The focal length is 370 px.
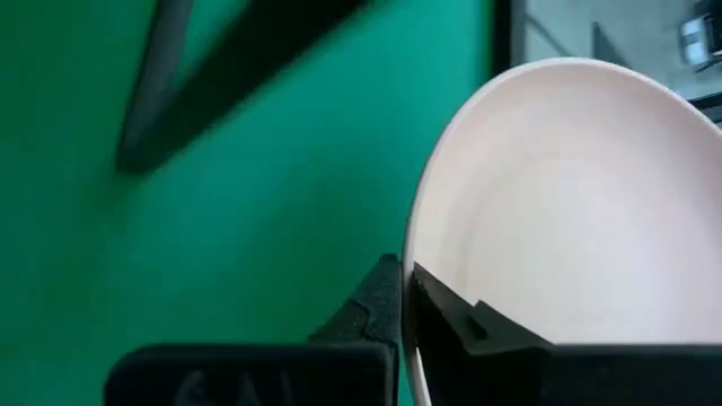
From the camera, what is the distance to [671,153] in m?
0.160

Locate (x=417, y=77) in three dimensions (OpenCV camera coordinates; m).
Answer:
(0.035, -0.080, 0.227)

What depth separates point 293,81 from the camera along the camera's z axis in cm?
17.3

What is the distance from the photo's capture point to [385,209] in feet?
0.649

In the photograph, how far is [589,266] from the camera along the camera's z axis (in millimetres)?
153

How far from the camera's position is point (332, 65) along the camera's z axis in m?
0.188

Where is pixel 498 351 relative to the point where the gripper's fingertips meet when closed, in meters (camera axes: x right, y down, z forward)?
(0.007, 0.001, -0.061)

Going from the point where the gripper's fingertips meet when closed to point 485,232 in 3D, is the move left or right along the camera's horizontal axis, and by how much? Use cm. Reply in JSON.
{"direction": "right", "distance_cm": 3.7}

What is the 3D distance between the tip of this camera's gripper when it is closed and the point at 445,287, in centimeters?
2.8

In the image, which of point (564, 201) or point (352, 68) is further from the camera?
point (352, 68)

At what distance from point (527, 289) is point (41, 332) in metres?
0.166

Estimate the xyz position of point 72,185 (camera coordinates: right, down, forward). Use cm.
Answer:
(-9.3, -0.7, 11.7)

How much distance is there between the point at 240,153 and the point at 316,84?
5.5 centimetres

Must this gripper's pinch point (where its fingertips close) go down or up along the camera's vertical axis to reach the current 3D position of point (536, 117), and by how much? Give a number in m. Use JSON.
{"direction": "up", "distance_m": 0.053}

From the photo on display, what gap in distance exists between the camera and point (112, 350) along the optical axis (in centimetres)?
11.9

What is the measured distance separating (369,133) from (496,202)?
0.082 m

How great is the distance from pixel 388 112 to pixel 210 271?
127 mm

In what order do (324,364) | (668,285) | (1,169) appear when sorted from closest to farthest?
(324,364) → (1,169) → (668,285)

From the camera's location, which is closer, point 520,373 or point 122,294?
point 520,373

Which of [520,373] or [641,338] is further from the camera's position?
[641,338]

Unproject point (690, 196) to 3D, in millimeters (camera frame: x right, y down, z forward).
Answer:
(148, -4, 163)

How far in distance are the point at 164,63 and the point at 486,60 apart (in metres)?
0.226

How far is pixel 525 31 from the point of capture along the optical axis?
28.6 centimetres

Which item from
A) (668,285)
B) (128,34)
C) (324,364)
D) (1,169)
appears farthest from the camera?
(668,285)

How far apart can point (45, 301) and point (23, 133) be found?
52mm

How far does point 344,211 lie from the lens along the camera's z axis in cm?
18.2

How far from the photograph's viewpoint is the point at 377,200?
19.5 cm
